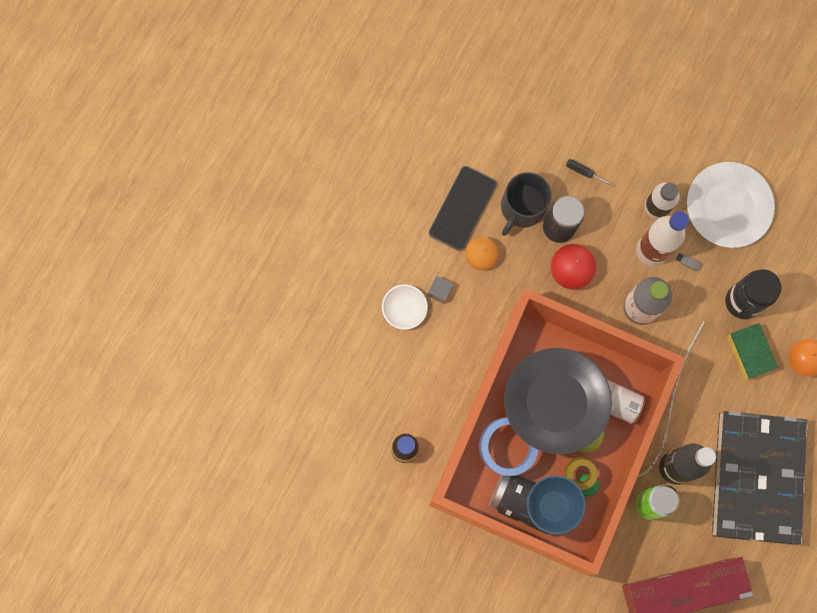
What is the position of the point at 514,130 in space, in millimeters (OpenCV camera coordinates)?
(195, -324, 2747)

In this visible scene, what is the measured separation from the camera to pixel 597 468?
103.75 inches

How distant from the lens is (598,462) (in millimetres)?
2638

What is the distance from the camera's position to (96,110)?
8.930ft

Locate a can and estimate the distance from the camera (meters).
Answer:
[657, 502], 2.498 meters

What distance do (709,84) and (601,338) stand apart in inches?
21.41

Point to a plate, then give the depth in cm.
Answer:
[731, 204], 273.4 cm

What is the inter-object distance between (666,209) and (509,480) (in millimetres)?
560

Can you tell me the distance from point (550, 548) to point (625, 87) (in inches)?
34.46

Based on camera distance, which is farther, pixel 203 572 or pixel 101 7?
pixel 101 7

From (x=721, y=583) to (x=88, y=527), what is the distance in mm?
1092

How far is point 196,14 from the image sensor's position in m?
2.76

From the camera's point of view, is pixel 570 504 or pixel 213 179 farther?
pixel 213 179

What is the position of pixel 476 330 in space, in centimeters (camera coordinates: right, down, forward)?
(12.2, 4.4, 267.5)

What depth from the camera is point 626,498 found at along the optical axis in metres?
2.51

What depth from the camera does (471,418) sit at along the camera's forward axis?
2525mm

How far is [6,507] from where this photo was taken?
2.58m

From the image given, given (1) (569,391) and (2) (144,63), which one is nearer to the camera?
(1) (569,391)

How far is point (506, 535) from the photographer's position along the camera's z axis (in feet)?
8.23
